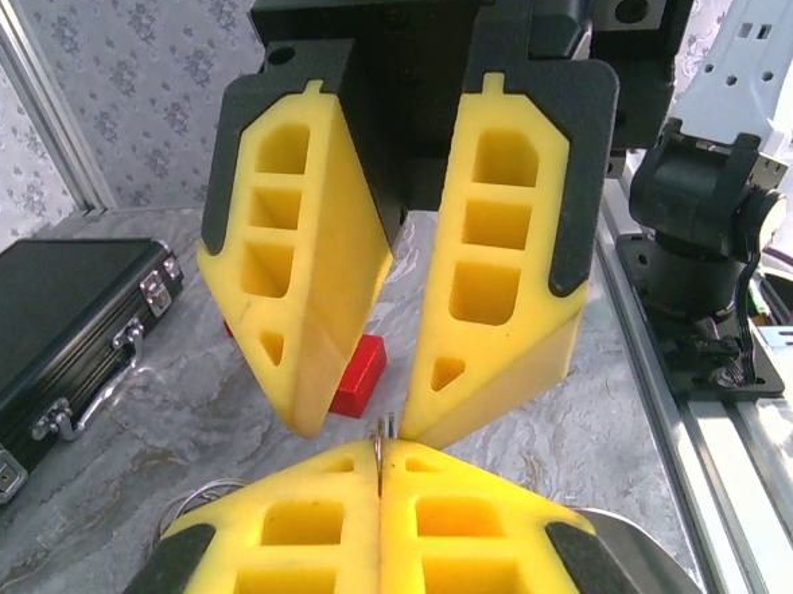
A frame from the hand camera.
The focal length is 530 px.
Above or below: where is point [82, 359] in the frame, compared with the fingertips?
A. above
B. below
A
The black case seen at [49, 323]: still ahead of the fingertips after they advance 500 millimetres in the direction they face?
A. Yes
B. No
B
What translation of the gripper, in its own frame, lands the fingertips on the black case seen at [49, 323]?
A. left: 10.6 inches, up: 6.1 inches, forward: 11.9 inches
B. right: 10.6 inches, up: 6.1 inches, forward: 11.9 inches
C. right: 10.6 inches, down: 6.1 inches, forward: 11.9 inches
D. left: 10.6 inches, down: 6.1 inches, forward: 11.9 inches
D
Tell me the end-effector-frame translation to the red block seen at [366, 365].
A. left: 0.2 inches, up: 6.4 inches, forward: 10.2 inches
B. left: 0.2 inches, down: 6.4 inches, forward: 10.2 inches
B
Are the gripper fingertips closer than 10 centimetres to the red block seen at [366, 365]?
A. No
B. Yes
A
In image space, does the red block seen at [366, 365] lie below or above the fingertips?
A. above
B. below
A
